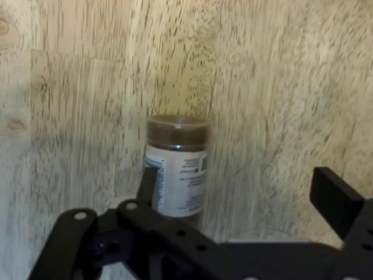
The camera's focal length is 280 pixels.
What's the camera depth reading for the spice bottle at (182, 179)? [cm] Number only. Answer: 18.2
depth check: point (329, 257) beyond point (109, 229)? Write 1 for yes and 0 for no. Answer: 0
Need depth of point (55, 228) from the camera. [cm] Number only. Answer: 10.0
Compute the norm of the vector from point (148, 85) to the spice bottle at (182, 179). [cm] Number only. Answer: 7.8
